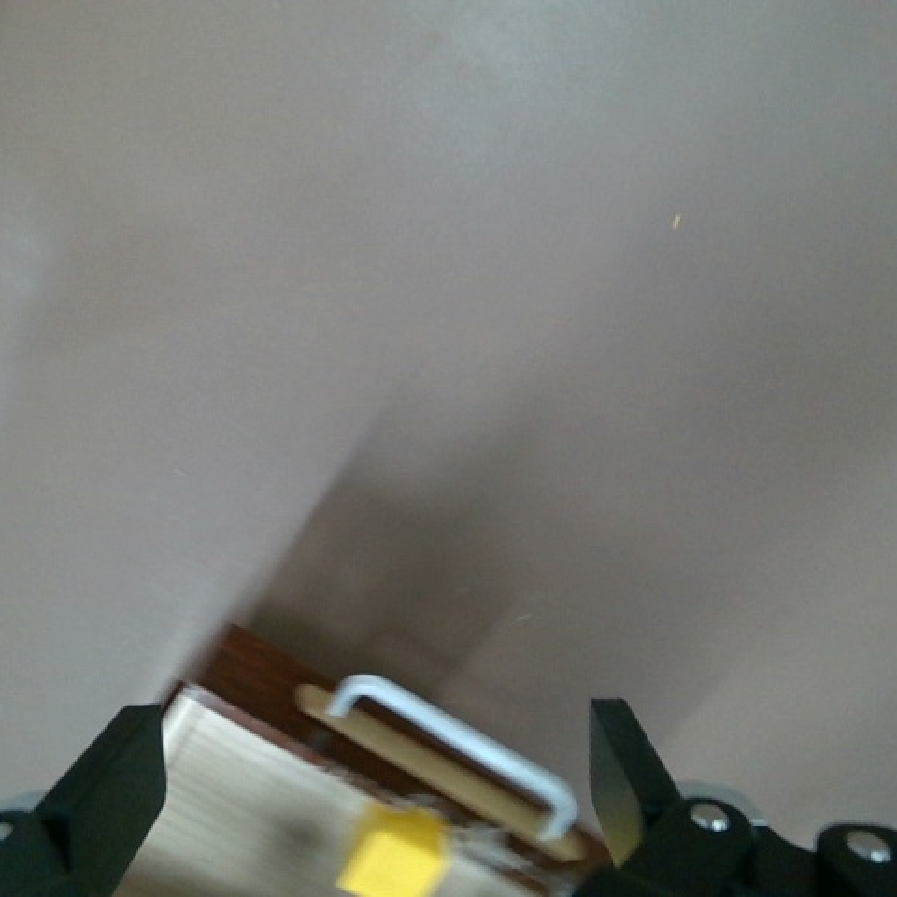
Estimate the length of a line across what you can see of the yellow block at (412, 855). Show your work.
Physical span ≈ 5.8 cm
Edge pixels: (354, 848), (447, 860)
Span in pixels = √((447 - 354)² + (860 - 848)²) = 94 px
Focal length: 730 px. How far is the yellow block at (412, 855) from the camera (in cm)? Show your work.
Depth = focal length · physical span / span in pixels = 730 · 5.8 / 94 = 45.0 cm
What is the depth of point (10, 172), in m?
0.501
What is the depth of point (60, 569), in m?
0.581
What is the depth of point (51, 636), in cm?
59.7
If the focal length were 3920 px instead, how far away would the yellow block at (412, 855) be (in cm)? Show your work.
Depth = focal length · physical span / span in pixels = 3920 · 5.8 / 94 = 241.9 cm
